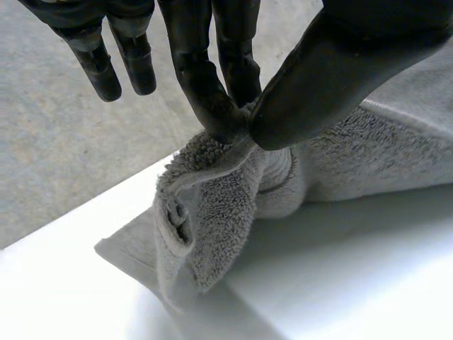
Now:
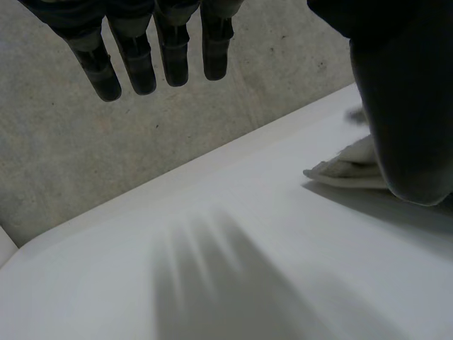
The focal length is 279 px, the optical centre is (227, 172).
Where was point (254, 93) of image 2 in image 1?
[176, 117]
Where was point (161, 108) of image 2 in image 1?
[88, 134]
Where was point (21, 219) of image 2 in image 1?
out of view
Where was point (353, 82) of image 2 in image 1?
hidden
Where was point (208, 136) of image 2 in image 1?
[137, 157]
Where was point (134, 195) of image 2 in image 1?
[67, 221]
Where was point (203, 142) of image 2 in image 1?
[132, 163]
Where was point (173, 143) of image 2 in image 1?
[103, 167]
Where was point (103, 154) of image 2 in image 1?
[29, 184]
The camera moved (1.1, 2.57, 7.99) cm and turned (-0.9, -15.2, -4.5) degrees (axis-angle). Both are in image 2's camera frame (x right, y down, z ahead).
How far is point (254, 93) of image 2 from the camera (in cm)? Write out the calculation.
Match in image 1: (176, 117)
Lens distortion: small
Without the rotation = (176, 117) rotated by (0.9, 15.2, 4.5) degrees = (255, 112)
Parallax in y = 112 - 93 = 19 px
Pixels from centre = 112 - 172 = -60 px
Depth = (focal length · move down - pixels from centre · move ahead) / parallax = (279 · 2.57 - (-60) · 7.99) / 19 = (717.03 - (-479.4)) / 19 = 1196.43 / 19 = 63.0 cm
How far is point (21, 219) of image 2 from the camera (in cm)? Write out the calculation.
Match in image 1: out of view, so can't triangulate
Depth ≈ 55.4 cm
